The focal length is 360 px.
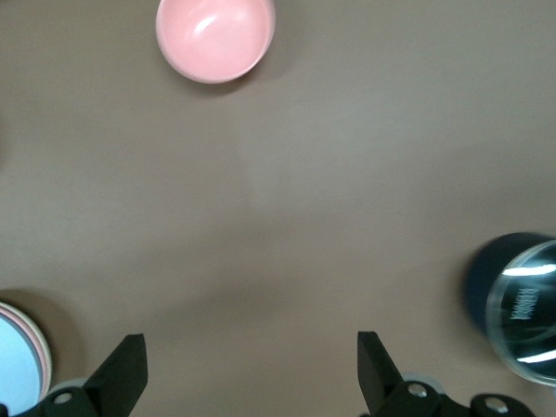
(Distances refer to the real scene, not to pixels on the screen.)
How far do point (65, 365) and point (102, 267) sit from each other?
16.2 cm

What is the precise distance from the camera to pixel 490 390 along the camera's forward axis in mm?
499

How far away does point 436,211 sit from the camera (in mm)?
482

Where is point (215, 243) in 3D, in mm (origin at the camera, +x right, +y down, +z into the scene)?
(-87, 49, 500)

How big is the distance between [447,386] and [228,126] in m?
0.472

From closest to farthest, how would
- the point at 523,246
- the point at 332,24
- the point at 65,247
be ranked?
the point at 523,246
the point at 332,24
the point at 65,247

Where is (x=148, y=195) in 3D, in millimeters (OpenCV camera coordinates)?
(-181, -18, 497)

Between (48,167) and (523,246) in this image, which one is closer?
(523,246)

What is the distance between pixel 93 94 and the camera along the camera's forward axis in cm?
48.8

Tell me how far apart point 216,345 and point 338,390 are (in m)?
0.184

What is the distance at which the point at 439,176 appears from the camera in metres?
0.478

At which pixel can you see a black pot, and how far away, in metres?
[525, 300], 0.396 metres

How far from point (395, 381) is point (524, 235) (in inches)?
17.69

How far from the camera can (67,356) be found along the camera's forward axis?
1.719ft

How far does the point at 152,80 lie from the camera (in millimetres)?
484

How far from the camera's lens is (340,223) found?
1.605 feet

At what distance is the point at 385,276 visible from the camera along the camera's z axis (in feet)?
1.616

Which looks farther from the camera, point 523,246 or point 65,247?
point 65,247
